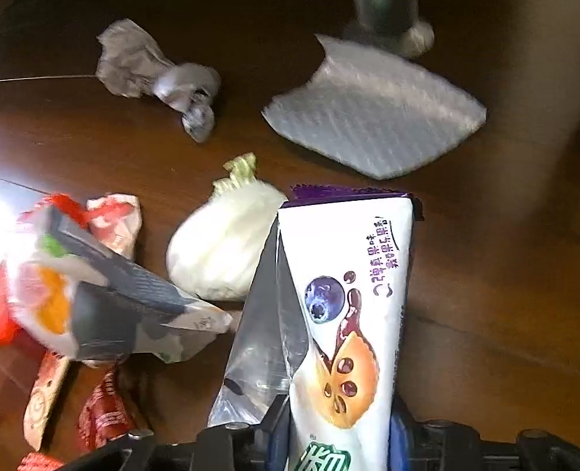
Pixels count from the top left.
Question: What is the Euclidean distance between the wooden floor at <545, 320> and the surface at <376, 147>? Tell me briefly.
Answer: The wooden floor at <545, 320> and the surface at <376, 147> sit about 14.6 centimetres from each other.

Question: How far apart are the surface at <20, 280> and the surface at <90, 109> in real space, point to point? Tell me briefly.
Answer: The distance of the surface at <20, 280> from the surface at <90, 109> is about 27.3 centimetres.

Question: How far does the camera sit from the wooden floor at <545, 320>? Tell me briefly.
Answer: Relative to the camera, the wooden floor at <545, 320> sits at a depth of 20.1 centimetres.

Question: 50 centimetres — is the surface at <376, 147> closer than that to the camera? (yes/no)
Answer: yes

